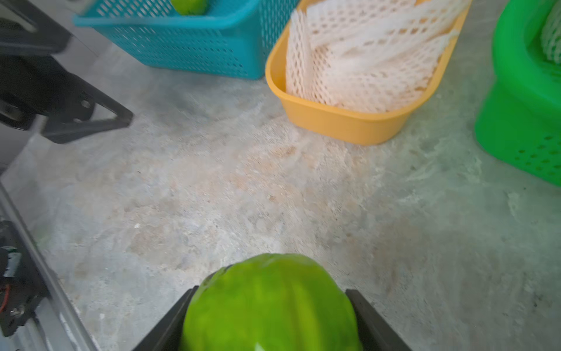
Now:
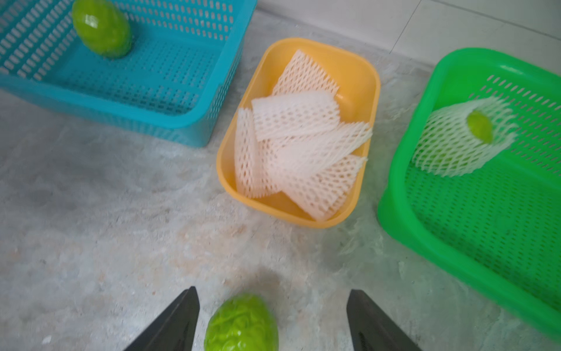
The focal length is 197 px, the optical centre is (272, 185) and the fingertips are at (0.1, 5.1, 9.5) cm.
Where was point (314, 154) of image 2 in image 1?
[381, 41]
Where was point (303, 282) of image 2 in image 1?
[356, 205]
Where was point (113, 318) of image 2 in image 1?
[178, 217]
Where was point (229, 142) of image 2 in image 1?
[281, 51]
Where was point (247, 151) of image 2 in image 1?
[298, 59]
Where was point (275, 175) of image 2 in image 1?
[329, 82]
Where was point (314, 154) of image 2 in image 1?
[381, 41]
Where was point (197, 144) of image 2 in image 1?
[254, 75]
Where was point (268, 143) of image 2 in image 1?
[320, 53]
